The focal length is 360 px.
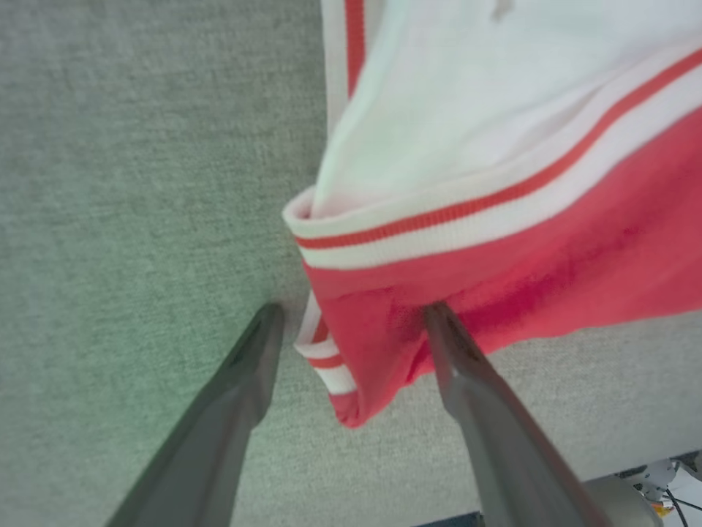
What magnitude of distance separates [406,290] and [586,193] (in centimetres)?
5.3

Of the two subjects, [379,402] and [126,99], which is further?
[379,402]

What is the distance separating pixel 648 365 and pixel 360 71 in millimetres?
156

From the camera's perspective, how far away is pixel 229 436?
0.227 feet

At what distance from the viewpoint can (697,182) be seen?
0.303 feet

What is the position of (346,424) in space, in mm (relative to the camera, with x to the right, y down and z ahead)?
(-1, 54, 121)

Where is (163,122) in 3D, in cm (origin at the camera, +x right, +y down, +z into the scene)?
(-4.3, -3.2, 8.2)

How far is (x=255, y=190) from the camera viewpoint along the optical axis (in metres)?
0.090

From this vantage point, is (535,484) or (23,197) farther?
(23,197)

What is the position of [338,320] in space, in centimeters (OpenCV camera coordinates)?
(-0.3, 1.5, 9.3)

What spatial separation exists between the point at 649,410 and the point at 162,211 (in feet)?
0.668

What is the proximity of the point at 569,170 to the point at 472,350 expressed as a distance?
0.166 ft

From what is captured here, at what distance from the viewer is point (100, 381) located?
10.8 cm

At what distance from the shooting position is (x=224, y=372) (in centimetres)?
7.8

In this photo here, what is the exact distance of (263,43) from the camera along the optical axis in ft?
0.254

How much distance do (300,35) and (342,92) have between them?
0.016m

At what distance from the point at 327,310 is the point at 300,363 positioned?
0.031m

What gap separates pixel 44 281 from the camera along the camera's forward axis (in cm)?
9.5

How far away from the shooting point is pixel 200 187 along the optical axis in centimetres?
8.8

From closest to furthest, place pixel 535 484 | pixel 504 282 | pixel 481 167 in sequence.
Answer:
pixel 535 484 → pixel 481 167 → pixel 504 282

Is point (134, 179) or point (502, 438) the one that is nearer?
point (502, 438)

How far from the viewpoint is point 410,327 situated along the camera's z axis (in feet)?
0.330

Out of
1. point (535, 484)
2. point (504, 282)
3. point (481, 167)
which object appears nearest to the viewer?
point (535, 484)
